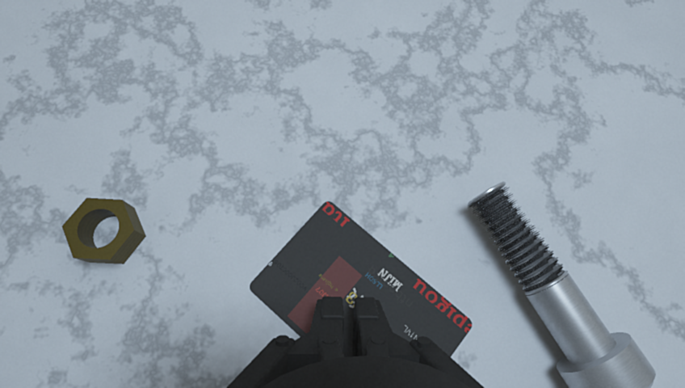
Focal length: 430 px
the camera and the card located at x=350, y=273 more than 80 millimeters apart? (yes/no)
Yes
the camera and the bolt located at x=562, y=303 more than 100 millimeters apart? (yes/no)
Yes
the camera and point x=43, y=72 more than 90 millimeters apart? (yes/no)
Yes
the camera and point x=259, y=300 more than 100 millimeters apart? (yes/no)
Yes
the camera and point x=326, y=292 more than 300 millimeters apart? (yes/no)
No
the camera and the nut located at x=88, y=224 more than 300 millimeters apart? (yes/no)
No
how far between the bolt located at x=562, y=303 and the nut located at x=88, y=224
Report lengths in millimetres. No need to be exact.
That's roughly 200 millimeters.
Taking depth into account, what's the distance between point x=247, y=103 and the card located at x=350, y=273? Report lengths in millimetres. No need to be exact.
About 98 millimeters.
